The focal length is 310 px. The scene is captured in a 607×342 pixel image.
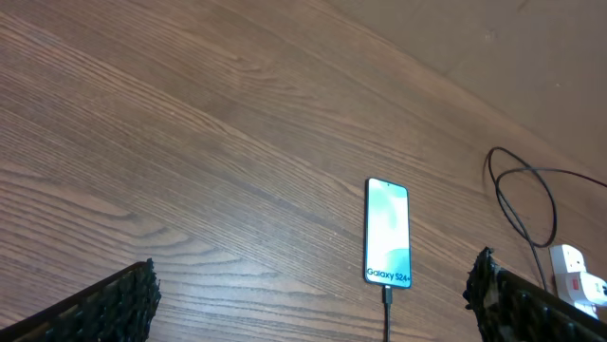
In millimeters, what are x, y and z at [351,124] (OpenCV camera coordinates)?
(79, -78, 520)

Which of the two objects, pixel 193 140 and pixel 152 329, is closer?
pixel 152 329

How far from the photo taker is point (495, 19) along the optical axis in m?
0.573

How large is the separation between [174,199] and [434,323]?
1.291ft

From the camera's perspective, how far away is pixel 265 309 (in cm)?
35.7

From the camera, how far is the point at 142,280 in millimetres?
86

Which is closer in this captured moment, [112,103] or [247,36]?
[112,103]

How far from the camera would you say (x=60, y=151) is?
0.338 metres

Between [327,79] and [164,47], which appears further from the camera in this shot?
[327,79]

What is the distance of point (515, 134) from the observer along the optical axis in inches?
27.82

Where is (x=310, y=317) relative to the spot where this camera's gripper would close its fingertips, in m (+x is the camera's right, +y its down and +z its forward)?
(0.009, 0.144, 0.277)

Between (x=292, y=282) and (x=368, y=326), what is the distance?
11.7 cm

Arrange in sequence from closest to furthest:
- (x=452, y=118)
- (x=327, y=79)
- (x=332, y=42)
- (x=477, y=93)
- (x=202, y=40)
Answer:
(x=202, y=40)
(x=327, y=79)
(x=332, y=42)
(x=452, y=118)
(x=477, y=93)

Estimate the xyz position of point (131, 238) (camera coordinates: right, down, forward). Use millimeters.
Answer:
(-188, 73, 332)

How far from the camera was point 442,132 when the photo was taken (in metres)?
0.607

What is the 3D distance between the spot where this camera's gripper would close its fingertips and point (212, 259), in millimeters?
288

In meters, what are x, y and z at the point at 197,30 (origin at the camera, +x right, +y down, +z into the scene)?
(-0.165, -0.216, 0.473)

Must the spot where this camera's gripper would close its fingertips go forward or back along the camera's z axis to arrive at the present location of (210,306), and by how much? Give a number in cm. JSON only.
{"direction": "forward", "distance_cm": 24.0}

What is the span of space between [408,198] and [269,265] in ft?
0.825

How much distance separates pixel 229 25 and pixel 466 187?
508 millimetres

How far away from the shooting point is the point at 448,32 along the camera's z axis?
616 millimetres

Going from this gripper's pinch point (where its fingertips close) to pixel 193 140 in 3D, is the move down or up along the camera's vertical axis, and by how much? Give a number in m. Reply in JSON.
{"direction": "up", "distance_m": 0.074}

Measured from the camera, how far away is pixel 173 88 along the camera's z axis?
0.419m

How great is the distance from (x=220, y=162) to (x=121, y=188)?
11.7 centimetres

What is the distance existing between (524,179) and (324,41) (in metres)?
0.510

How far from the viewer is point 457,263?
1.620 ft

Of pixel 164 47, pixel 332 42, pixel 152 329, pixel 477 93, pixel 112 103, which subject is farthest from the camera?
pixel 477 93
